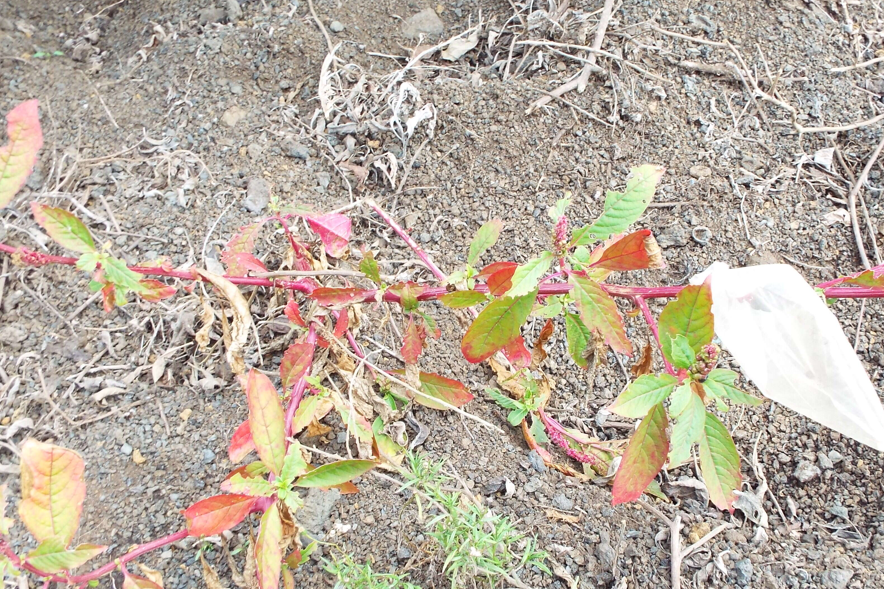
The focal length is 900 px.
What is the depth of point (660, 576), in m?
0.613
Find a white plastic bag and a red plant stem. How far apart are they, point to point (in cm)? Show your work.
White plastic bag: pixel (795, 350), depth ≈ 51.1 cm
Red plant stem: pixel (408, 241), depth ≈ 64.4 cm
Difference in the image plane ≈ 25.0 cm
Depth difference = 64.4 - 51.1 = 13.3 cm
Straight-line distance = √(difference in the image plane² + depth difference²) = √(25.0² + 13.3²) = 28.3 cm
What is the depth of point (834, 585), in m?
0.606
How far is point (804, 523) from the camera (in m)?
0.646
